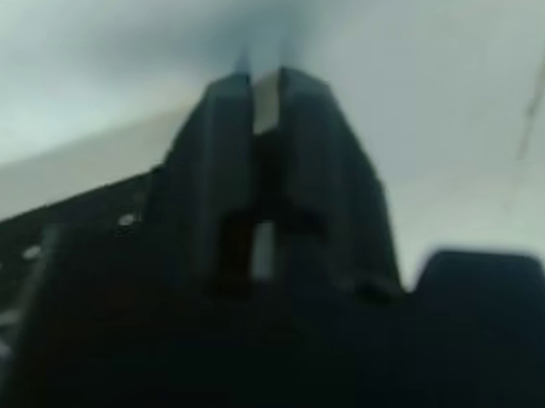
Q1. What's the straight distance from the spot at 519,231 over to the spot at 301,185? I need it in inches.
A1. approx. 4.9 in

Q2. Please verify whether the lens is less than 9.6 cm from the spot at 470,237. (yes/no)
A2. no

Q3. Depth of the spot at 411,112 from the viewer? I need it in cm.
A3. approx. 13.4 cm

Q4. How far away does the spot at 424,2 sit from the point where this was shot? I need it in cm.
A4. approx. 11.5 cm

